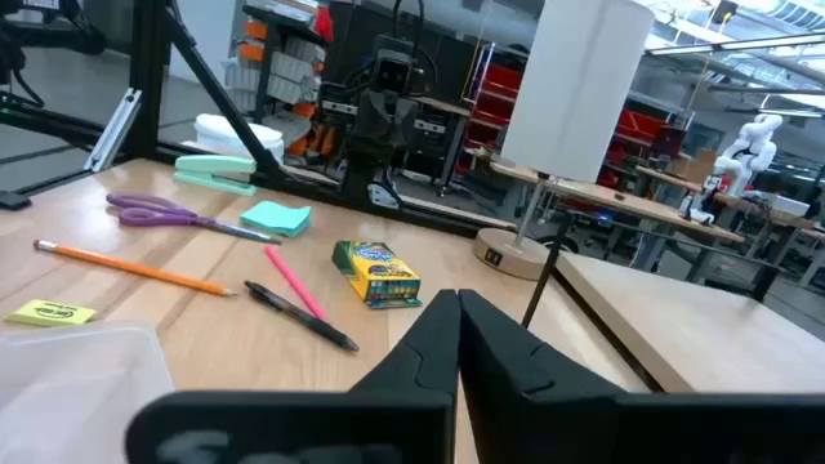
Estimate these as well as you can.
Given the gripper's current pointing direction, how far ahead of the fingertips is the orange pencil at pixel (44, 245)? [centimeters] Number only.

26

Left or right of the gripper: the orange pencil at pixel (44, 245)?

left

To grab the black pen at pixel (259, 291), do I steer left or right?

left

How far left/right must the TCP travel to sit in line with the pink pen at pixel (276, 259)? [centimeters] Number only. Use signs: + is right.

-17

How far ahead of the fingertips is the black pen at pixel (259, 291), measured along the gripper's pointing direction? [centimeters] Number only.

27

